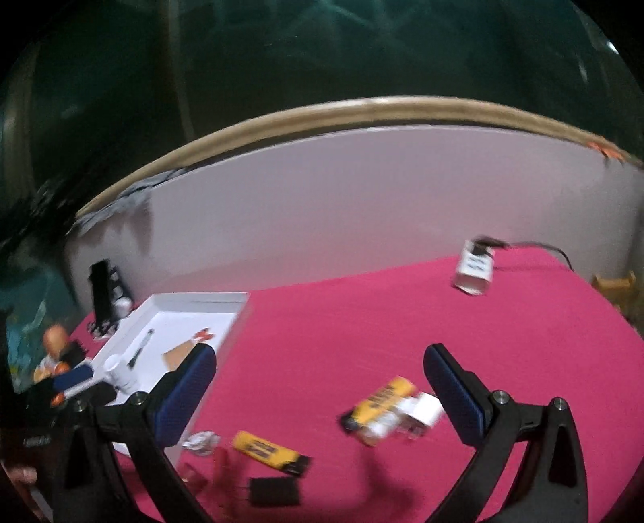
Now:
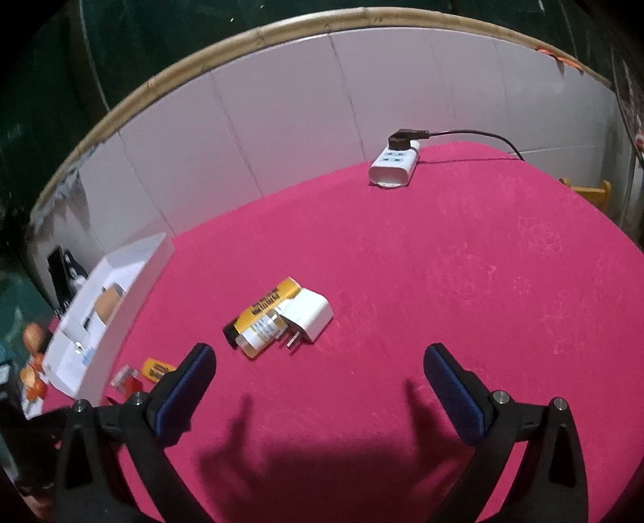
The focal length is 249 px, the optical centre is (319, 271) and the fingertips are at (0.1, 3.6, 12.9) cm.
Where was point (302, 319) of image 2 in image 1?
[426, 419]
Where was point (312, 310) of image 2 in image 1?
[433, 412]
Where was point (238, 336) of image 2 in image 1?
[363, 427]
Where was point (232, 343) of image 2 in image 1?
[349, 431]
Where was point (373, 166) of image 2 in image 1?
[460, 272]
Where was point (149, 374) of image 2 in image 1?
[245, 448]
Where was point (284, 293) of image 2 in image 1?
[398, 391]
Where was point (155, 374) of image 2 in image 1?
[255, 450]
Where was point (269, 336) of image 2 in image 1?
[393, 429]
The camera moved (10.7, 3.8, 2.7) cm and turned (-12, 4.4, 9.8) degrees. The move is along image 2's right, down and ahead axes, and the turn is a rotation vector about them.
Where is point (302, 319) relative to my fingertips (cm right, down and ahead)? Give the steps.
Same point in image 1: (426, 419)
Lens distortion: too large to triangulate
Estimated depth ≈ 16.9 cm
Right of the camera = (x − centre x) × depth / focal length = (302 − 319) × 16.9 / 249 = -1.2 cm
Down from the camera = (y − centre y) × depth / focal length = (319 − 271) × 16.9 / 249 = 3.3 cm
Offset = (right, down, depth) − fingertips = (-1.2, 3.3, 16.9) − (0.1, 3.6, 12.9) = (-1.3, -0.3, 4.0) cm
Between the fingers? no
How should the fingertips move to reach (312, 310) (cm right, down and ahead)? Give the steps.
Same point in image 1: (433, 412)
Lens distortion: too large to triangulate
Estimated depth ≈ 17.3 cm
Right of the camera = (x − centre x) × depth / focal length = (312 − 319) × 17.3 / 249 = -0.5 cm
Down from the camera = (y − centre y) × depth / focal length = (310 − 271) × 17.3 / 249 = 2.7 cm
Offset = (right, down, depth) − fingertips = (-0.5, 2.7, 17.3) − (0.1, 3.6, 12.9) = (-0.6, -0.9, 4.4) cm
Between the fingers? no
